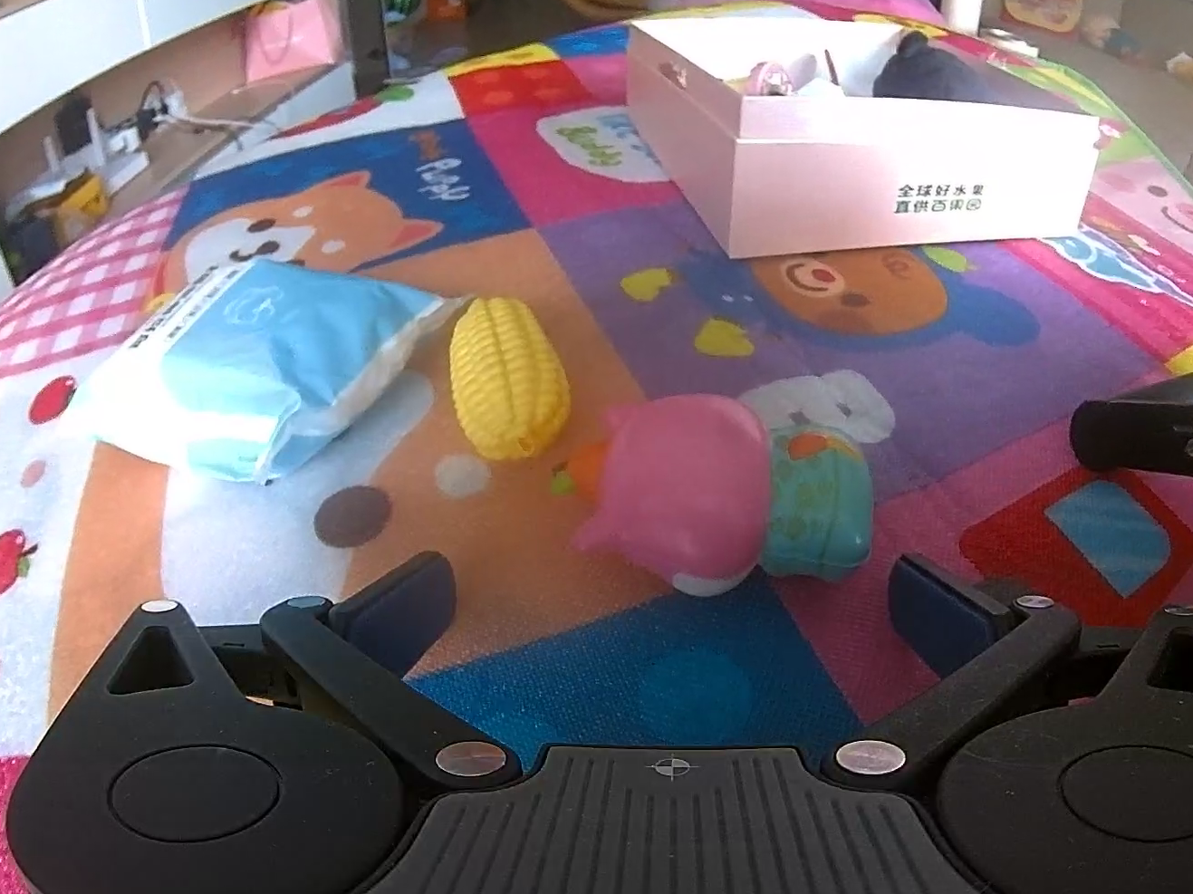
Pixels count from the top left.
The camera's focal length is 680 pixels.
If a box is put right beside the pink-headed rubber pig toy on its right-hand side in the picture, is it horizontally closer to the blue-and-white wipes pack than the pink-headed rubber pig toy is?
no
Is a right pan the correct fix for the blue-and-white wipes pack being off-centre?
no
